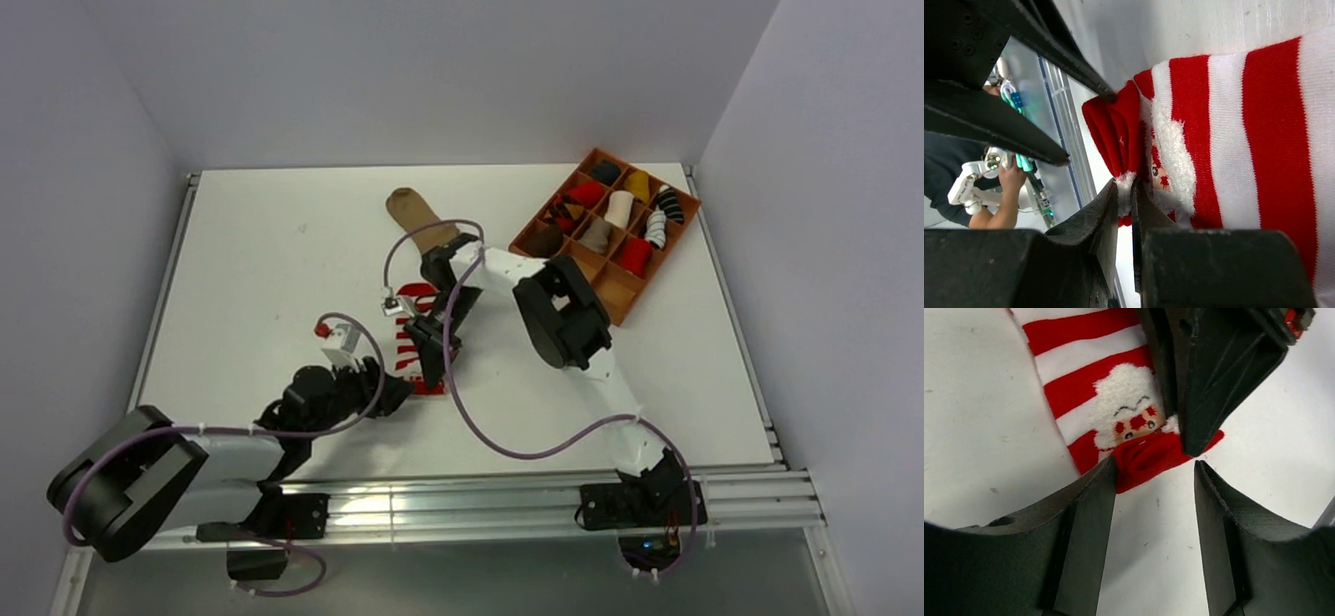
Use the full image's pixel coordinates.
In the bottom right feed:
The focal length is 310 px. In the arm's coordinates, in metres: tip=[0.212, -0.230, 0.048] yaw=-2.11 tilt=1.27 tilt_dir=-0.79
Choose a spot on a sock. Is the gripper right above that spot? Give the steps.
Sock: at (1085, 342)
Going straight down, the gripper lands at: (1129, 471)
Gap right in the image: about -0.030 m
Gap up in the image: about 0.071 m
Image right, in the arm's axes = (cos(yaw), sin(yaw)) = (cos(-2.11), sin(-2.11)) = (-0.513, -0.858)
Image up, in the arm's axes = (-sin(yaw), cos(yaw)) = (0.858, -0.513)
Move = gap right * image right + gap up * image up = -0.030 * (-0.513, -0.858) + 0.071 * (0.858, -0.513) = (0.076, -0.011) m
Goal = tip + move = (0.212, -0.230) + (0.076, -0.011) = (0.288, -0.241) m
Length of the move = sqrt(0.076^2 + (-0.011)^2) = 0.077 m
Lined up (within 0.02 m)? 0.077 >= 0.02, so no
